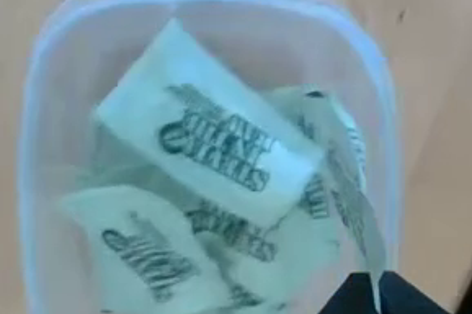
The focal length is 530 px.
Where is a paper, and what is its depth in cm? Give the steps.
Position in the image: (178, 110)
Edges: (132, 67), (293, 203)
Apparent size = sqrt((293 - 132)^2 + (203 - 67)^2) = 211 px
True size: about 6.0 cm
Depth = focal length * true size / apparent size = 530 * 6.0 / 211 = 15.1 cm
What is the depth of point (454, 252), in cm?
21.9
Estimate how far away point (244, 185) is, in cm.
15.5
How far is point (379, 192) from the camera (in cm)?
19.9
